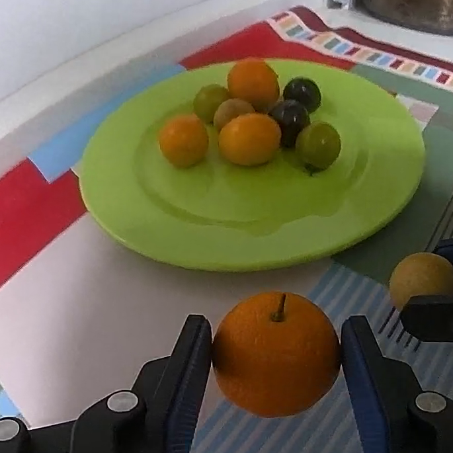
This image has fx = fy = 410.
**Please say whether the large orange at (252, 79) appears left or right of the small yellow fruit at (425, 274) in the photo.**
left

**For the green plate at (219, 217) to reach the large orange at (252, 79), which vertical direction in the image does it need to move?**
up

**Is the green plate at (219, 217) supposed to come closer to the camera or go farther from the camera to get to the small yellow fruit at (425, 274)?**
closer

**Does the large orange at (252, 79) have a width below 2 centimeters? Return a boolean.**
false

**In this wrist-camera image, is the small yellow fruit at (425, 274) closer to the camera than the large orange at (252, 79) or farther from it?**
closer

